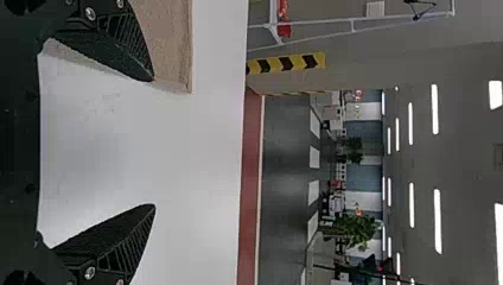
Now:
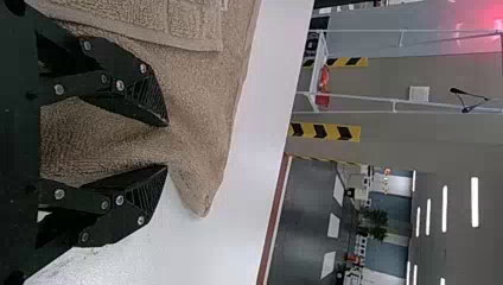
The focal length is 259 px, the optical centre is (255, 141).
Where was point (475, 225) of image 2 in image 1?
[435, 132]
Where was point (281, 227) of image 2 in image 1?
[265, 166]
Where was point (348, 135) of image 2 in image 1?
[314, 63]
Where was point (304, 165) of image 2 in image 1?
[278, 105]
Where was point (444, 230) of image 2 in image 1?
[411, 143]
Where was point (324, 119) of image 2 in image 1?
[288, 50]
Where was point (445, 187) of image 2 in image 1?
[410, 103]
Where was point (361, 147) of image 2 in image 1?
[328, 73]
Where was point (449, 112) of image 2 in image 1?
[404, 22]
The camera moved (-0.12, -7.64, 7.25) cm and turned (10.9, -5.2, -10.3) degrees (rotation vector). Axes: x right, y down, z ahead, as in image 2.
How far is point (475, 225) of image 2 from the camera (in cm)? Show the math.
Same point in image 1: (435, 132)
Lens distortion: small
Without the rotation = (435, 132) rotated by (-10.9, 5.2, 10.3) degrees = (471, 221)
Parallax in x = 471 - 475 = -4 px, too small to triangulate
Estimated depth: about 484.4 cm
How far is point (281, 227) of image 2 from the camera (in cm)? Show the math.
Same point in image 1: (265, 166)
Lens distortion: small
Without the rotation = (265, 166) rotated by (-10.9, 5.2, 10.3) degrees = (280, 221)
Parallax in y = 221 - 227 = -6 px, too small to triangulate
Estimated depth: about 303.6 cm
